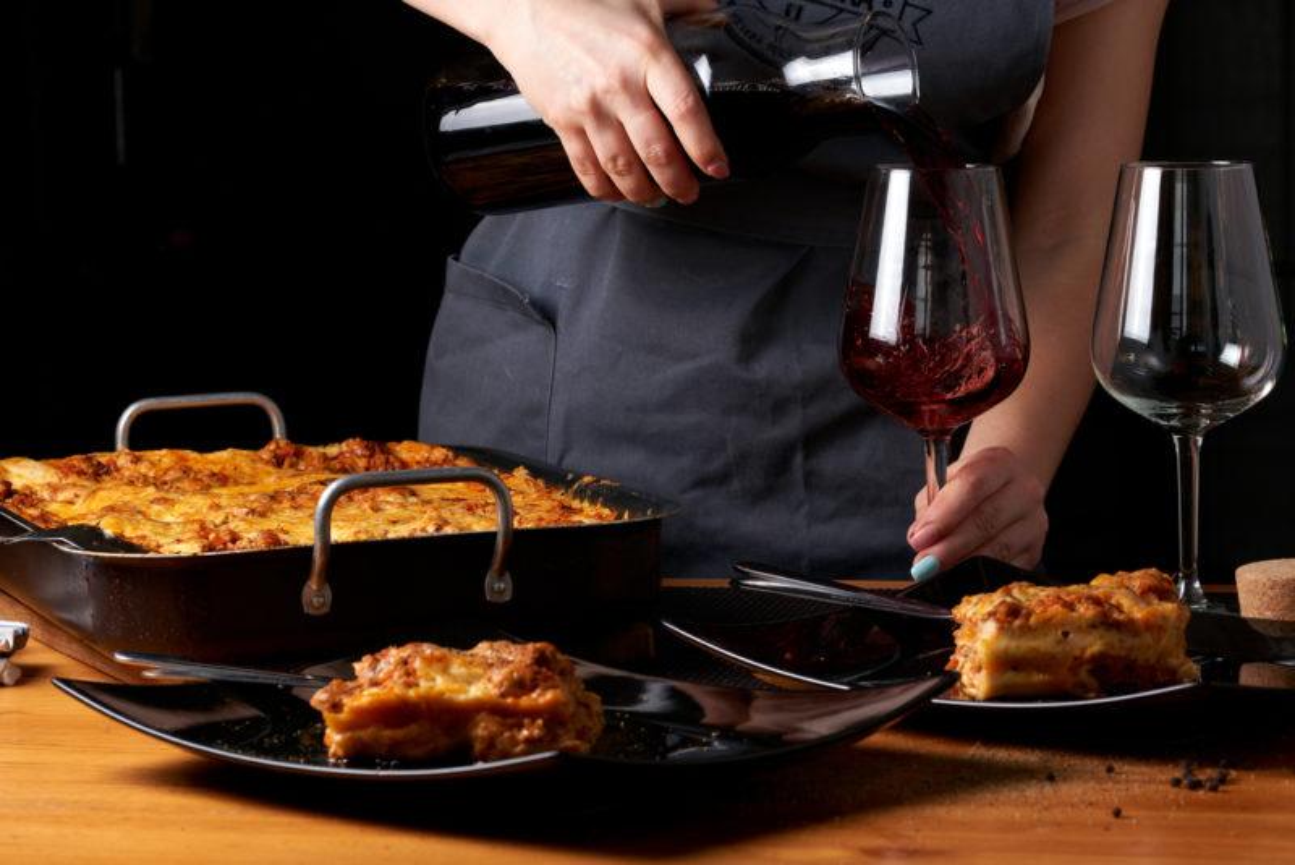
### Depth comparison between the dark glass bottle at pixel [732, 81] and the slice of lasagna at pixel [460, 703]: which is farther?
My answer is the dark glass bottle.

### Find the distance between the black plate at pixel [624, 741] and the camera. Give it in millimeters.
The black plate at pixel [624, 741] sits about 1117 mm away.

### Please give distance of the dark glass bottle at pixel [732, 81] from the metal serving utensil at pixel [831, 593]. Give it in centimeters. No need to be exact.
The distance is about 28 cm.

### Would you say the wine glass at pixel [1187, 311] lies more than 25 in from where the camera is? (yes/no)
Yes

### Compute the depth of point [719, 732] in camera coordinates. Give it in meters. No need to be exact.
1.12 m or so.

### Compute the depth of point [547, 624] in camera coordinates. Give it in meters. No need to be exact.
It's about 1.37 m away.

